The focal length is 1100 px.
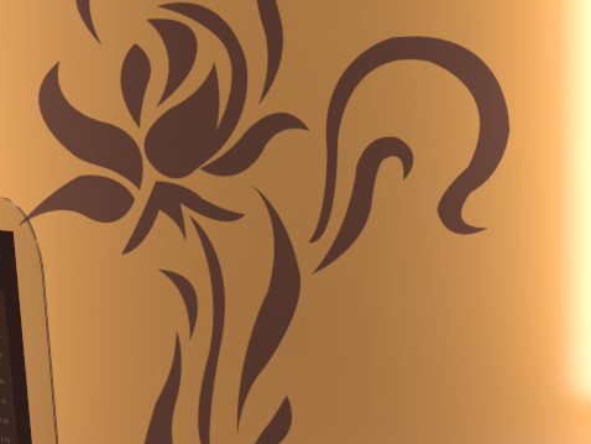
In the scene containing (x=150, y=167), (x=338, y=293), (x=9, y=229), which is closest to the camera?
(x=9, y=229)

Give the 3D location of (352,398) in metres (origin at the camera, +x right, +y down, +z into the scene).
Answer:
(0.20, 0.61, 3.77)

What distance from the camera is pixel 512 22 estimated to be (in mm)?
3766

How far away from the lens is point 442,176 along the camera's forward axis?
3764 millimetres

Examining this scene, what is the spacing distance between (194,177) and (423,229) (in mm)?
822

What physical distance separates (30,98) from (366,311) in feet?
4.29

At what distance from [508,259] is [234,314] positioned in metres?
1.02

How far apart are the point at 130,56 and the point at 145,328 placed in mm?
858

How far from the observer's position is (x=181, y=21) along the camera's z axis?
343 cm

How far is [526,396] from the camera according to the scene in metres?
3.98

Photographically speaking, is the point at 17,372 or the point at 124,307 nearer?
the point at 17,372

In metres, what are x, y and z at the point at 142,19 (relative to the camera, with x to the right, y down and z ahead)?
(-0.47, -0.62, 3.40)

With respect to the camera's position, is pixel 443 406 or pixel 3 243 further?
pixel 443 406

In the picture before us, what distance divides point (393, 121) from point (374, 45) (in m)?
0.26

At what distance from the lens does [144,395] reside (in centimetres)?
355

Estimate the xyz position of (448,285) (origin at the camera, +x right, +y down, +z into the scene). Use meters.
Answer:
(0.54, 0.22, 3.83)

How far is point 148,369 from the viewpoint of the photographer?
11.6ft

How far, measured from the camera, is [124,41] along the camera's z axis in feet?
11.1

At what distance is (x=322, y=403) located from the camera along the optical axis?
374 centimetres

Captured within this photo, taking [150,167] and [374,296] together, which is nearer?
[150,167]

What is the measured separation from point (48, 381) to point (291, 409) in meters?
2.98

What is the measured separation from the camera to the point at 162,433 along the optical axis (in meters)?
3.59

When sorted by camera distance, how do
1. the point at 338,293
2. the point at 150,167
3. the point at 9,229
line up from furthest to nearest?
the point at 338,293 > the point at 150,167 > the point at 9,229
